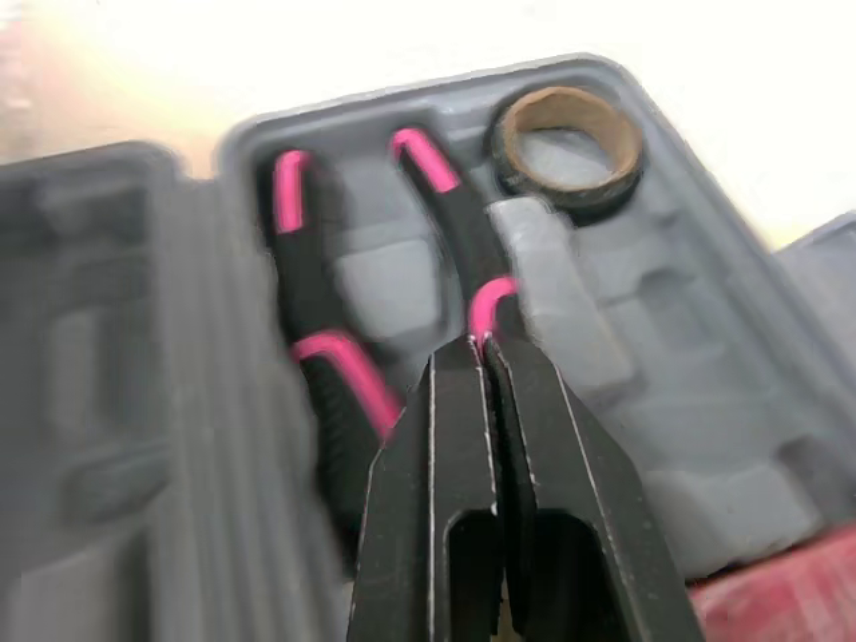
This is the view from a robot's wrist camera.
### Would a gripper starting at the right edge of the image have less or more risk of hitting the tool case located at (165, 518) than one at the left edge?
Less

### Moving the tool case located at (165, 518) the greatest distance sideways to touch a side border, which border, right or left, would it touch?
Right

